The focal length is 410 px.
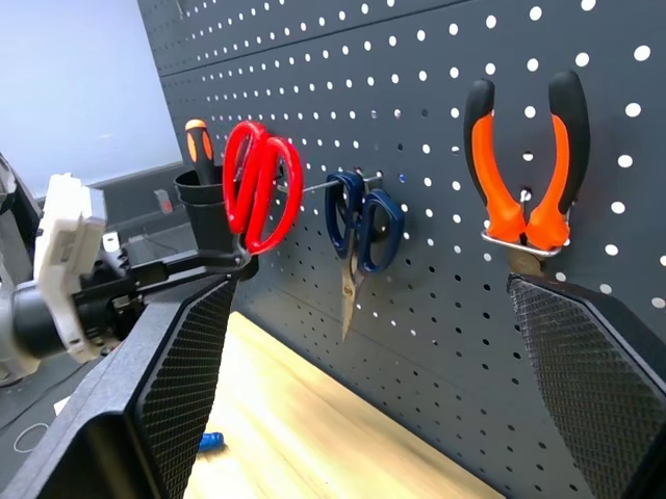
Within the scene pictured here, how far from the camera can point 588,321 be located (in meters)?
0.074

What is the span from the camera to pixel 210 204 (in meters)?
0.407

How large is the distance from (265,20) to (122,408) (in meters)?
0.378

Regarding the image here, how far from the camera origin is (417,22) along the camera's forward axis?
245mm

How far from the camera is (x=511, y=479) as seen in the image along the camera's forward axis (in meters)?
0.336

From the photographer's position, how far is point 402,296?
355 millimetres

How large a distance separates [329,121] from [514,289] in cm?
26.8

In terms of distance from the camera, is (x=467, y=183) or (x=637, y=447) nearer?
(x=637, y=447)

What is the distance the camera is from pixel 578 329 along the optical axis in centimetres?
7.7

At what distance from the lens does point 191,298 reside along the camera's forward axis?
0.080 meters

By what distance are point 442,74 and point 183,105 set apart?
1.408ft

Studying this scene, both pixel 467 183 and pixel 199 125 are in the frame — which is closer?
pixel 467 183

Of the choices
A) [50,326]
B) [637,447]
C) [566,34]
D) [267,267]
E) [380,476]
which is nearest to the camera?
[637,447]

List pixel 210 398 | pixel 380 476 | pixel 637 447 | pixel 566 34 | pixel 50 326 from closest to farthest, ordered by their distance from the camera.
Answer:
pixel 637 447, pixel 210 398, pixel 566 34, pixel 50 326, pixel 380 476

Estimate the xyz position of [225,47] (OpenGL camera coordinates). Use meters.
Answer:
(-0.111, 0.216, -0.435)

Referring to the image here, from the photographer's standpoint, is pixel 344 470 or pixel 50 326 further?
pixel 344 470

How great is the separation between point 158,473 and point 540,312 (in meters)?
0.083

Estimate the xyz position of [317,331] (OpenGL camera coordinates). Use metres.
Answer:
(-0.014, -0.104, -0.516)

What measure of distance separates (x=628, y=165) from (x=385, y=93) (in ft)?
0.510

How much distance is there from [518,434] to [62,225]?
341 mm

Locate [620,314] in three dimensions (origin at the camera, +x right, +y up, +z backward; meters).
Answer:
(0.053, -0.012, -0.074)

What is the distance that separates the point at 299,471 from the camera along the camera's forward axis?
397 millimetres

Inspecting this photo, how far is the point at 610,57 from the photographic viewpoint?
0.180m
